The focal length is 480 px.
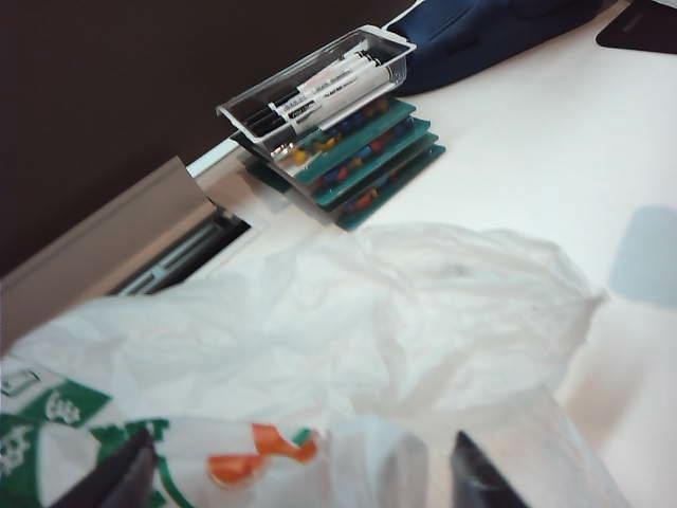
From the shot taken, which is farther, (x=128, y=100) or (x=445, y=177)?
(x=128, y=100)

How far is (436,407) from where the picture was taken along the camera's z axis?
0.23 m

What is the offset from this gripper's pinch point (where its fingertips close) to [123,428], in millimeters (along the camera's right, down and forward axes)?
(-63, 18, 61)

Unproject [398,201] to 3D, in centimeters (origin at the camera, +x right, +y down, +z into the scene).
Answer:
(4.4, -4.7, 42.2)

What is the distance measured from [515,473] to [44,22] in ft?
1.54

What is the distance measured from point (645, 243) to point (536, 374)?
152 millimetres

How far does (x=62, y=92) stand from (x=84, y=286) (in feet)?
0.58

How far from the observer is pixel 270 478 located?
4.92 inches

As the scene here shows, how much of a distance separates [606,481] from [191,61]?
48.3 cm

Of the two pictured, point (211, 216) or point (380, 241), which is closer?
point (380, 241)

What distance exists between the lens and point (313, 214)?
17.49 inches

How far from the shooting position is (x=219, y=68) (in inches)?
19.85

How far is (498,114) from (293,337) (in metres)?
0.33

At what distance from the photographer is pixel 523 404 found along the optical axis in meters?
0.23

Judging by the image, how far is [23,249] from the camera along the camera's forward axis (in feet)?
1.48

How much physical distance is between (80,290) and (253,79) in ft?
0.93

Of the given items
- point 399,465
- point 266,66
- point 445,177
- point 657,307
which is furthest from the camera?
point 266,66

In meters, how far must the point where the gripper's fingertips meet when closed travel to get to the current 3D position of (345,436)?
0.01

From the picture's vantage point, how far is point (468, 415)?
229mm

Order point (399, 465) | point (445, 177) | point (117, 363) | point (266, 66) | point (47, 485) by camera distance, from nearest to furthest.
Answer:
point (399, 465), point (47, 485), point (117, 363), point (445, 177), point (266, 66)

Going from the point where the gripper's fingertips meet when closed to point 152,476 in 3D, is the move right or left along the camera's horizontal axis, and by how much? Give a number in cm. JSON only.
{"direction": "left", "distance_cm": 2.9}

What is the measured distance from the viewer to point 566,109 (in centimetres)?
43.8

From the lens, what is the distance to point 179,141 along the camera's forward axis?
1.670ft

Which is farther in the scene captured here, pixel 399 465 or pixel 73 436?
pixel 73 436

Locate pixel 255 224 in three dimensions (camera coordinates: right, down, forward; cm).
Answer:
(-8.8, -2.9, 45.9)

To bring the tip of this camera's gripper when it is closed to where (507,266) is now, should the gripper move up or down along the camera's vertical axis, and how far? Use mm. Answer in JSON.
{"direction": "up", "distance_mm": 32}

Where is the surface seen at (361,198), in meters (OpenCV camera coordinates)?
(0.012, -0.051, 0.428)
